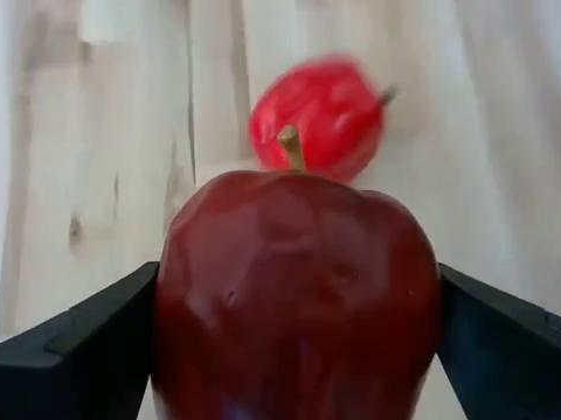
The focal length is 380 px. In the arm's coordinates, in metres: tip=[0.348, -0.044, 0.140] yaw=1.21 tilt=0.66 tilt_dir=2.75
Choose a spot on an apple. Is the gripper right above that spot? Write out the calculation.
Apple: at (295, 293)
Where the gripper would land: (295, 279)
Error right in the image ≈ -0.004 m
Error up in the image ≈ -0.008 m
Image right, in the arm's axes = (cos(yaw), sin(yaw)) = (cos(1.21), sin(1.21)) = (0.353, 0.936)
Image up, in the arm's axes = (-sin(yaw), cos(yaw)) = (-0.936, 0.353)
Move = error right * image right + error up * image up = -0.004 * (0.353, 0.936) + (-0.008) * (-0.936, 0.353) = (0.006, -0.007) m
Target = tip + move = (0.348, -0.044) + (0.006, -0.007) = (0.354, -0.051) m
Length of the move = sqrt(0.006^2 + (-0.007)^2) = 0.009 m
Lined up (within 0.02 m)? 0.009 < 0.02, so yes
